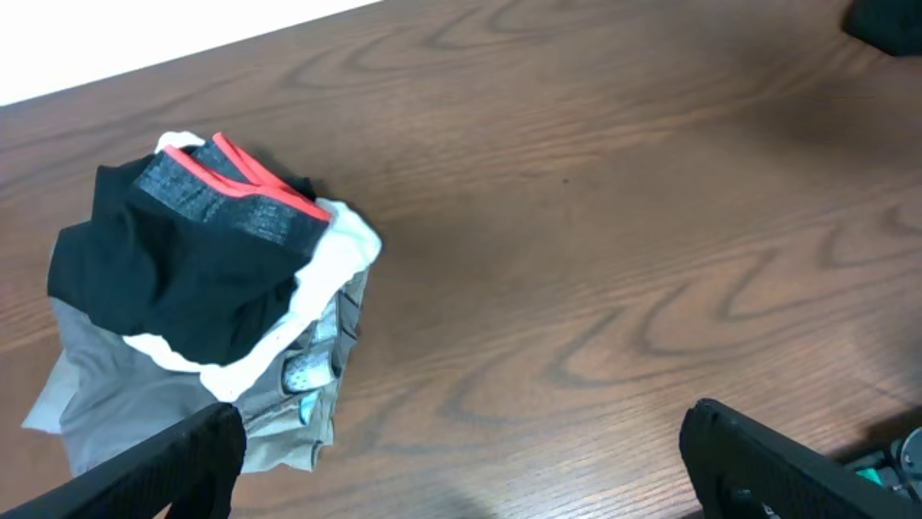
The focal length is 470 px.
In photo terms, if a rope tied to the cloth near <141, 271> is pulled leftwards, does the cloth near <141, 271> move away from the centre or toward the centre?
Away from the centre
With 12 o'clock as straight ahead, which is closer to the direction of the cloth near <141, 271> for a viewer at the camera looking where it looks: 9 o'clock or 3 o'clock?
9 o'clock
